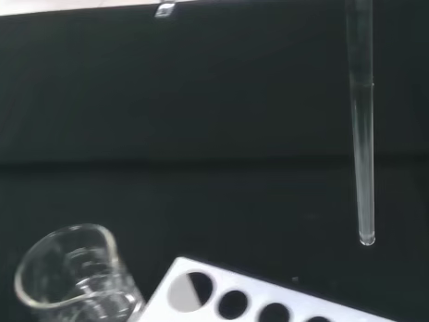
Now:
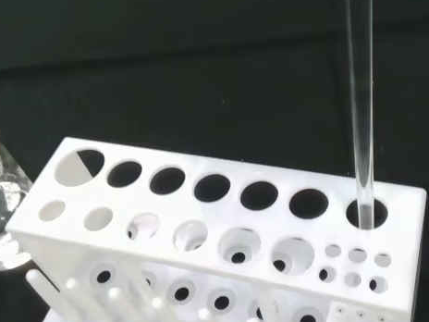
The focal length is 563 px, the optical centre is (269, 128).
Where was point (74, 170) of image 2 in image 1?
[185, 293]
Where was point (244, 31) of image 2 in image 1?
[337, 141]
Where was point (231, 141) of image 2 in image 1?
[323, 258]
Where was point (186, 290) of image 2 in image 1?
out of view
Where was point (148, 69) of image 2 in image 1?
[244, 172]
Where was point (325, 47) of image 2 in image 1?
[418, 167]
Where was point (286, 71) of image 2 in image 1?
[378, 189]
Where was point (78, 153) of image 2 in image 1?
[188, 274]
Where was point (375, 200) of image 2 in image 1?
out of view
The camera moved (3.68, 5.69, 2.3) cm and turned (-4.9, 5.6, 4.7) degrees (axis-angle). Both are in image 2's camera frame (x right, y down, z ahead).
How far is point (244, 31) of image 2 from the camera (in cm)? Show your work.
Match in image 1: (337, 141)
Lens distortion: small
Corrected for the turn = (337, 141) rotated by (4.9, -5.6, -4.7) degrees = (281, 90)
Parallax in y = 90 - 31 = 59 px
Pixels from centre = 90 - 128 = -38 px
Depth = (focal length * move down - pixels from centre * move ahead) / parallax = (563 * 5.69 - (-38) * 2.3) / 59 = (3203.47 - (-87.4)) / 59 = 3290.87 / 59 = 55.8 cm
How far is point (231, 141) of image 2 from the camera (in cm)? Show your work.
Match in image 1: (323, 258)
Lens distortion: small
Corrected for the turn = (323, 258) rotated by (4.9, -5.6, -4.7) degrees = (276, 205)
Parallax in y = 205 - 141 = 64 px
Pixels from centre = 205 - 128 = 77 px
Depth = (focal length * move down - pixels from centre * move ahead) / parallax = (563 * 5.69 - 77 * 2.3) / 64 = (3203.47 - 177.1) / 64 = 3026.37 / 64 = 47.3 cm
